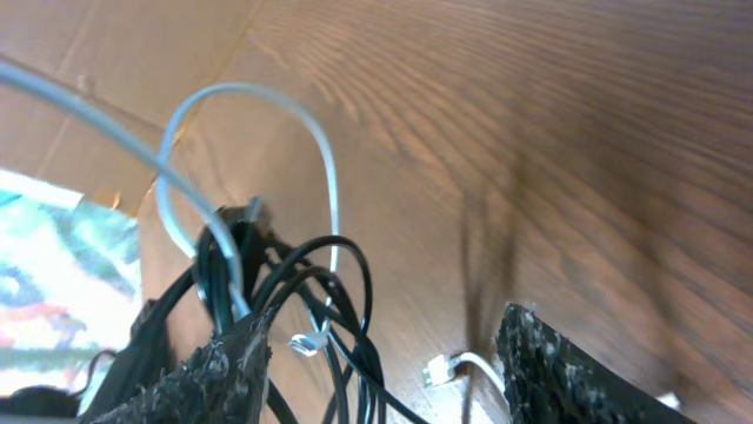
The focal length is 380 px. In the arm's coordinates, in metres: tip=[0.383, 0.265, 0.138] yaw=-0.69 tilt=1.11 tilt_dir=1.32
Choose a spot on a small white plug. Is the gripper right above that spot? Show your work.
Small white plug: at (437, 371)
Spot straight below the gripper: (559, 390)
Gap right in the picture ≈ -0.070 m
Gap up in the picture ≈ 0.015 m
Picture right, in the arm's axes = (cos(yaw), sin(yaw)) = (cos(-0.69), sin(-0.69)) = (0.771, -0.637)
Picture up, in the arm's axes = (-sin(yaw), cos(yaw)) = (0.637, 0.771)
Move = gap right · picture right + gap up · picture up = -0.070 · (0.771, -0.637) + 0.015 · (0.637, 0.771) = (-0.044, 0.056) m
Target = tip + move = (0.383, 0.265) + (-0.044, 0.056) = (0.339, 0.321) m
Distance to move = √((-0.044)² + 0.056²) = 0.071 m
Lined up (within 0.02 m)? 0.071 ≥ 0.02, so no
